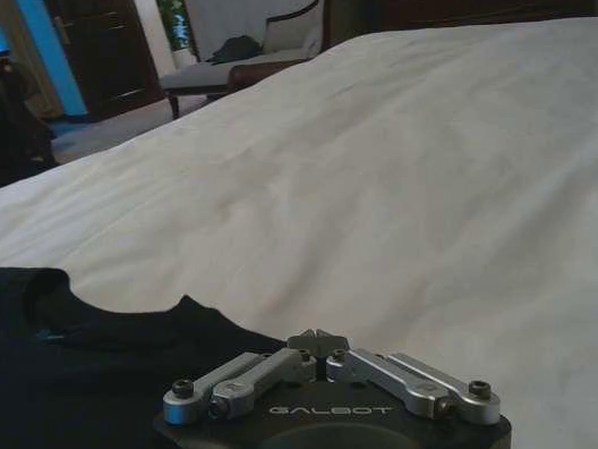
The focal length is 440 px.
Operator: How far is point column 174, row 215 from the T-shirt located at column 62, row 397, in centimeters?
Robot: Approximately 22 cm.
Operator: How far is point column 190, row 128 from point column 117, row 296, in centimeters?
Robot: Approximately 48 cm.
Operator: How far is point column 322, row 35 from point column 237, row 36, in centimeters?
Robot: Approximately 145 cm.
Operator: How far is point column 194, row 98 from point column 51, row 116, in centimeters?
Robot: Approximately 159 cm.
